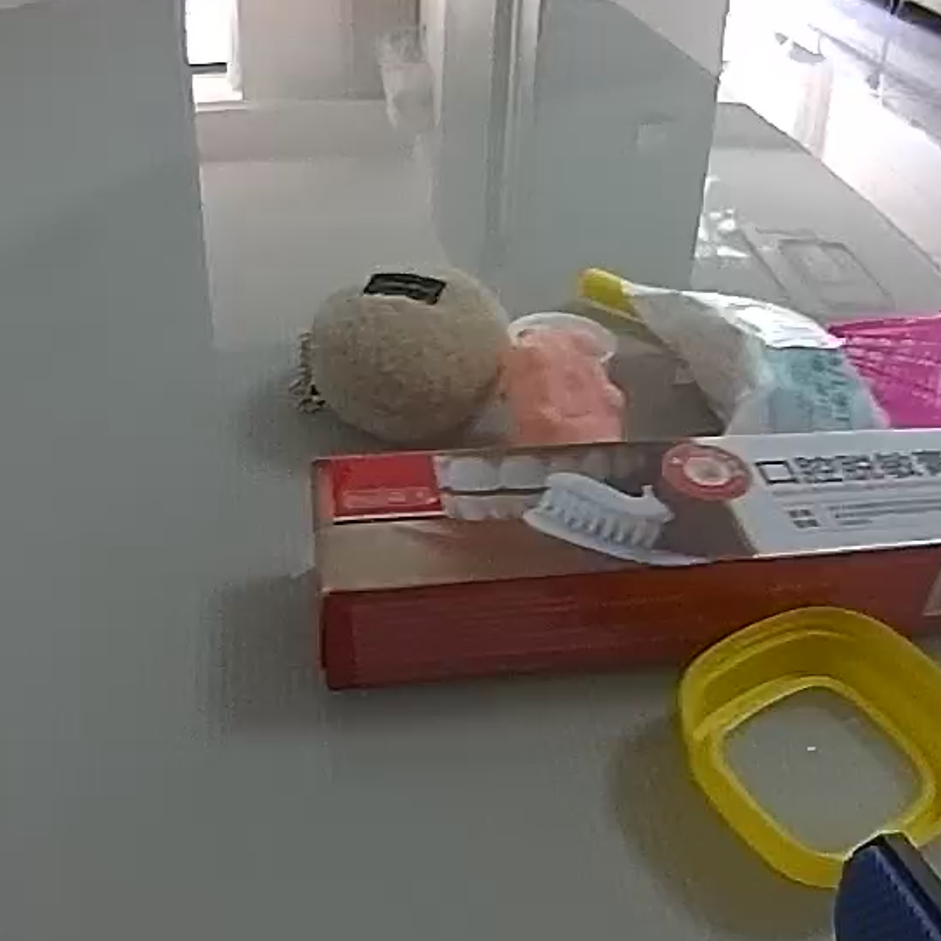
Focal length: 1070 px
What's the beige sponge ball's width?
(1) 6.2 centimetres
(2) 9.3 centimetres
1
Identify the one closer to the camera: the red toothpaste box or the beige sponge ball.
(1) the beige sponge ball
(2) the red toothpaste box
2
